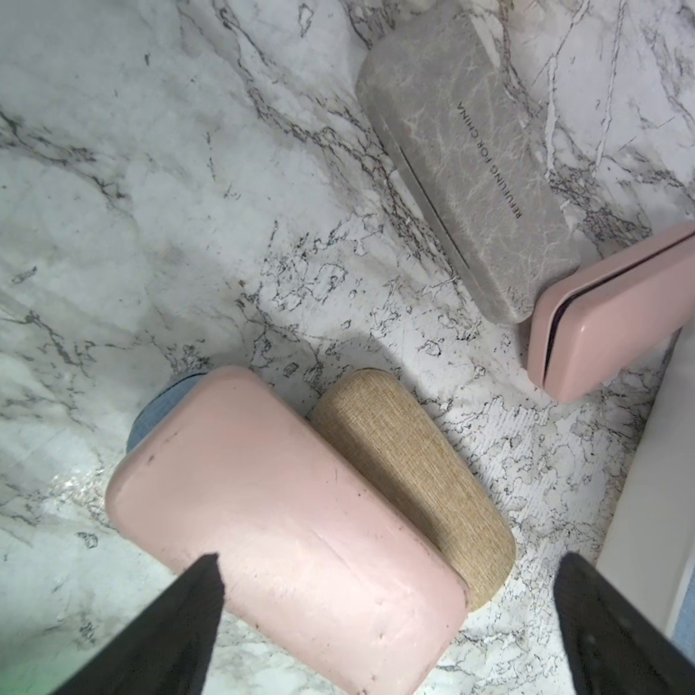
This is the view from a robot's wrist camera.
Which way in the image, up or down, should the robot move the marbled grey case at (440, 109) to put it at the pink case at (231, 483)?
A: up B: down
B: down

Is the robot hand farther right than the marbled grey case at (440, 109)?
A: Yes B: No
B: No

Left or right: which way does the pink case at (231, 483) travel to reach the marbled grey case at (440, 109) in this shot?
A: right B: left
A: right

